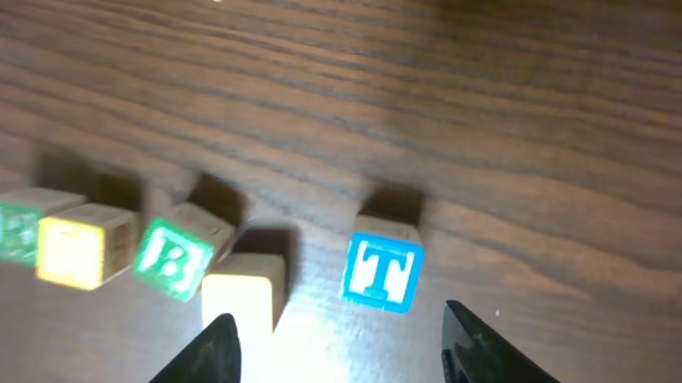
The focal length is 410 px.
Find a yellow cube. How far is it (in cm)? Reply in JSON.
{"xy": [90, 232], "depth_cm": 17.8}
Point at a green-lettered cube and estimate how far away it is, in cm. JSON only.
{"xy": [13, 211], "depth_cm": 18.2}
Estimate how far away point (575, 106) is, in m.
0.175
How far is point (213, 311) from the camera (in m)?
0.177
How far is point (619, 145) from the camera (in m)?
0.175
